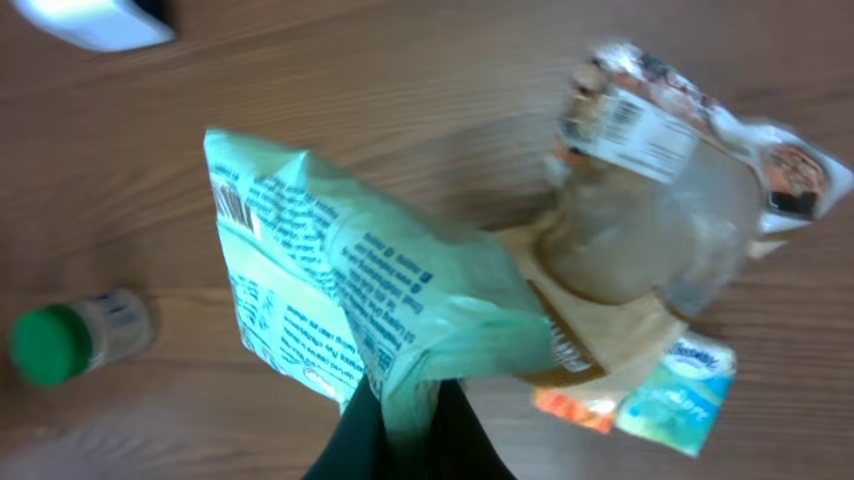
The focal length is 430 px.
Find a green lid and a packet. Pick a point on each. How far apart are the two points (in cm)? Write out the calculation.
Green lid: pixel (51, 340), depth ≈ 35.3 cm
Packet: pixel (669, 411), depth ≈ 27.0 cm
Offset in the image plane ≈ 46.2 cm
Depth offset = 35.3 − 27.0 = 8.3 cm
Distance = √(offset in the image plane² + depth offset²) = √(46.2² + 8.3²) = 46.9 cm
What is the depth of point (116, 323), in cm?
38.9
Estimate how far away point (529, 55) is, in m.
0.290
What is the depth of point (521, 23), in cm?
28.9
